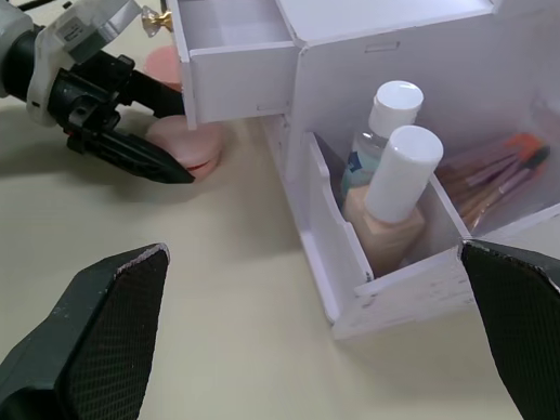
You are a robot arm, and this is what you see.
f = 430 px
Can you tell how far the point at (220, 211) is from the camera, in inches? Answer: 12.1 inches
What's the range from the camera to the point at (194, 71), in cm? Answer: 22.6 centimeters
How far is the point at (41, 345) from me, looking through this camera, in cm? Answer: 6.1 centimeters
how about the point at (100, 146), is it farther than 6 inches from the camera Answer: yes
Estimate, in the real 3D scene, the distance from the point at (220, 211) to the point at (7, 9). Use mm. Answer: 191 millimeters
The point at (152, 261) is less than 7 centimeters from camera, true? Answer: no
